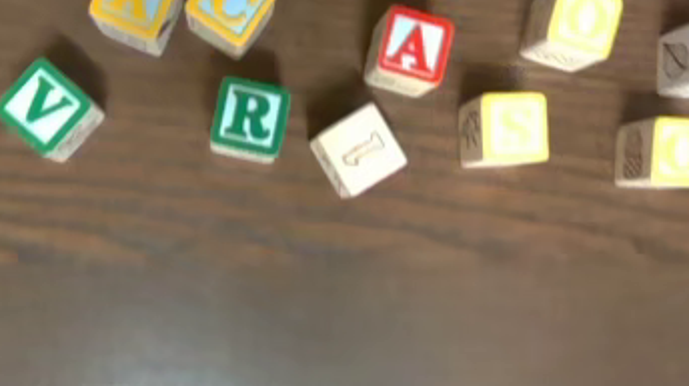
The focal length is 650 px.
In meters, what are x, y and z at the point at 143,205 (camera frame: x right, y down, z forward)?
(-0.094, 0.006, 0.297)

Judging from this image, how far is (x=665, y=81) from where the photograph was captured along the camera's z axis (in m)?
0.338

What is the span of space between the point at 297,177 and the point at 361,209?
3.4 centimetres

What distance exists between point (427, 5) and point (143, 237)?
17.6 cm

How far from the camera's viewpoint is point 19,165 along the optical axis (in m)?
0.287

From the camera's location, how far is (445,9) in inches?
12.85

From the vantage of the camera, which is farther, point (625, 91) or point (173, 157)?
point (625, 91)

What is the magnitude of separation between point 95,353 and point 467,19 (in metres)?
0.239

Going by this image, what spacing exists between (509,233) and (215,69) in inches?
6.43

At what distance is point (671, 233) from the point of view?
345mm

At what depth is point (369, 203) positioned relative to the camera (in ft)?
1.038

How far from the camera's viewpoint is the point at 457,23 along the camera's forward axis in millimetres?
327

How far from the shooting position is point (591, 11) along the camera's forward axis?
1.005ft

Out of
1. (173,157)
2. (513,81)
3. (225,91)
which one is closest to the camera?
(225,91)

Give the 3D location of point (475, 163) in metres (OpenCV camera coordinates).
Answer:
(0.059, -0.013, 0.306)

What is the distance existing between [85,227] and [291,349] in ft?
0.370

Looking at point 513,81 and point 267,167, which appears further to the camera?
point 513,81

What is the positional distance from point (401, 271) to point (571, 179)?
0.319 ft

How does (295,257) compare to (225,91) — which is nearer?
(225,91)

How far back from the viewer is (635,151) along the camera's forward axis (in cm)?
32.3

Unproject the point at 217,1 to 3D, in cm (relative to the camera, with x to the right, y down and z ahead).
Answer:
(-5.4, -8.1, 27.6)

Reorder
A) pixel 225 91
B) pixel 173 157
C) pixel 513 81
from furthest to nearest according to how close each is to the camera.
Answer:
pixel 513 81, pixel 173 157, pixel 225 91

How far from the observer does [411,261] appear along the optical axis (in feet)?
1.048
